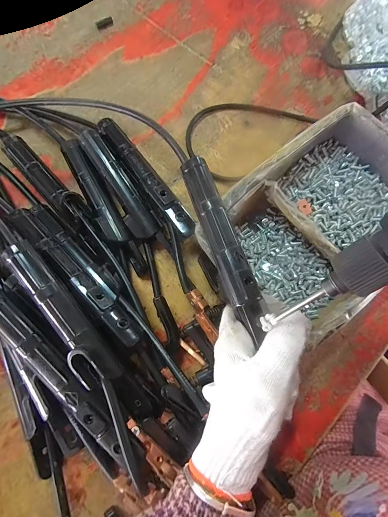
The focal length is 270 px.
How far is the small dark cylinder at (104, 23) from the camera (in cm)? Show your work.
Edge pixels: (96, 27), (113, 21)
Actual size ≈ 2.8 cm
Size in the image = √((113 − 96)² + (27 − 21)²) = 18 px
Depth = focal length × actual size ÷ size in the image = 270 × 2.8 ÷ 18 = 42.0 cm
